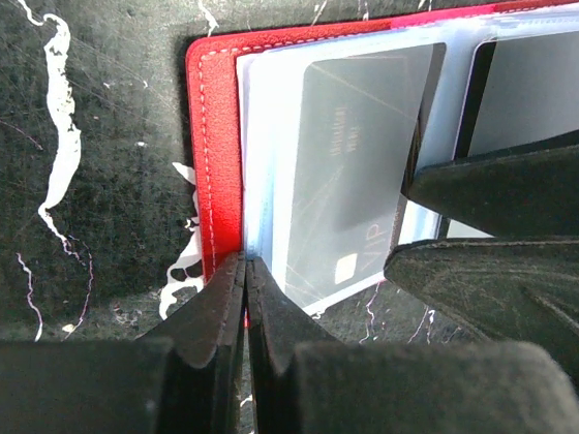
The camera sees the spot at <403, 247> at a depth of 0.136 m.
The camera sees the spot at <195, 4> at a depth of 0.105 m.
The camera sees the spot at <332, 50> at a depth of 0.122 m.
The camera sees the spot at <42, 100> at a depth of 0.101 m.
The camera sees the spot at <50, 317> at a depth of 0.131 m.
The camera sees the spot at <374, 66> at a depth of 0.131 m.
